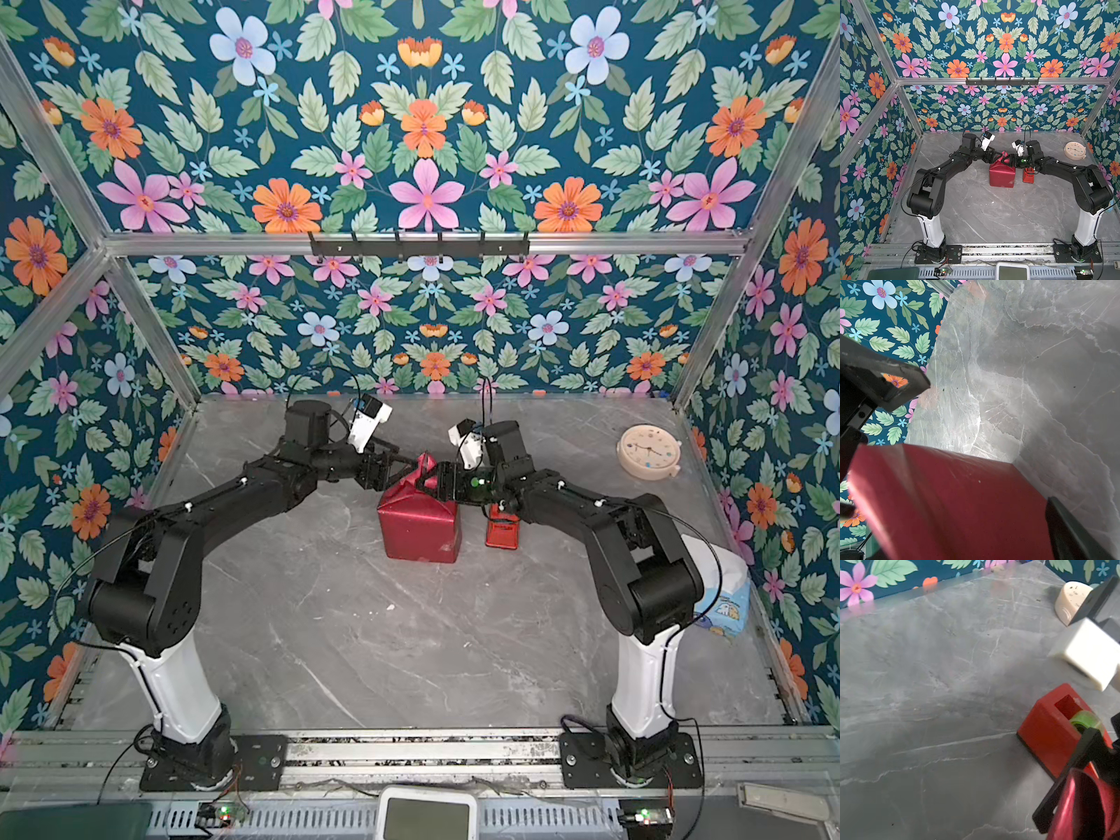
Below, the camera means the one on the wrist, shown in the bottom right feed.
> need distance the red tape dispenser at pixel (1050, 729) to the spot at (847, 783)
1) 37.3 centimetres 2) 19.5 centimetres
2) 19.5 centimetres
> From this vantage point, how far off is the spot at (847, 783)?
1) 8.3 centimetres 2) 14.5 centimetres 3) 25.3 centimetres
3) 25.3 centimetres
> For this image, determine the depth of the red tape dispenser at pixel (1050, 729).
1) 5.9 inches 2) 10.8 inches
2) 10.8 inches
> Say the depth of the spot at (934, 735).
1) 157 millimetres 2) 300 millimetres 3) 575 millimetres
2) 300 millimetres
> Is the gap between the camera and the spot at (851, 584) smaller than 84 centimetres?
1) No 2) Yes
2) Yes
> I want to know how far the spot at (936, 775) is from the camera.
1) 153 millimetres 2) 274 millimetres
2) 274 millimetres
